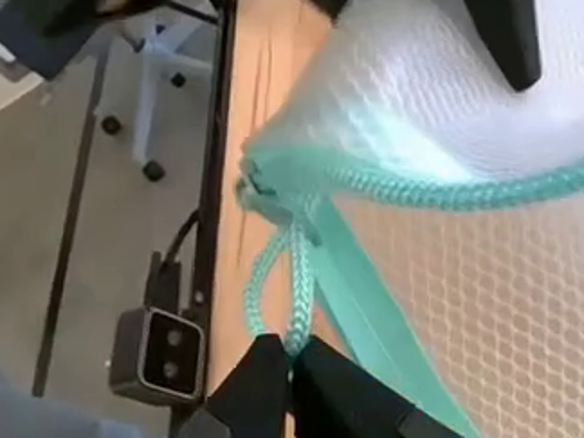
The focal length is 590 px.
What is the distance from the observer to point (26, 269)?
2025 mm

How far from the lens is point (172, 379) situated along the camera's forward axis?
30.6cm

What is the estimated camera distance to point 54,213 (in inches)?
81.51

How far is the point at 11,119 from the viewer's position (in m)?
2.63

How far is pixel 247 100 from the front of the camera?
16.38 inches

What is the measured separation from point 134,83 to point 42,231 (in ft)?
2.08

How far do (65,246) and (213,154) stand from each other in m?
1.70

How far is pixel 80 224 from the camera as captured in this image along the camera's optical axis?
194.6cm

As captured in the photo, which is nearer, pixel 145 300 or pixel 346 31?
pixel 346 31

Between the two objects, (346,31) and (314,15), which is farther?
(314,15)

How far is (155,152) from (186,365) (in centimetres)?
161.9

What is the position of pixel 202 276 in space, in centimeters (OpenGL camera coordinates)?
(-5.7, -3.7, -36.6)

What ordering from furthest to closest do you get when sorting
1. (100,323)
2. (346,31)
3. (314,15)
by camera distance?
1. (100,323)
2. (314,15)
3. (346,31)

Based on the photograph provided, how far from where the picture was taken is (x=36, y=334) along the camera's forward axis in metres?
1.83

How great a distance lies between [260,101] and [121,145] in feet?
5.59

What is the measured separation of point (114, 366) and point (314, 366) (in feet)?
0.78

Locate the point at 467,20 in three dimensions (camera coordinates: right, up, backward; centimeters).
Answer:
(3.7, 4.2, -13.1)

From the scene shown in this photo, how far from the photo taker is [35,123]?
96.86 inches

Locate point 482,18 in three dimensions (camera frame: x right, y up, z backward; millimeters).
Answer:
(39, 41, -128)

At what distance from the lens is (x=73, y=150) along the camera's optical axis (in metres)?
2.18

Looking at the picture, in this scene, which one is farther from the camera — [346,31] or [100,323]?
[100,323]

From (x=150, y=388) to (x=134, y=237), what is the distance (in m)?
1.51

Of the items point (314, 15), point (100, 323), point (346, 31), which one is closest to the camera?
point (346, 31)
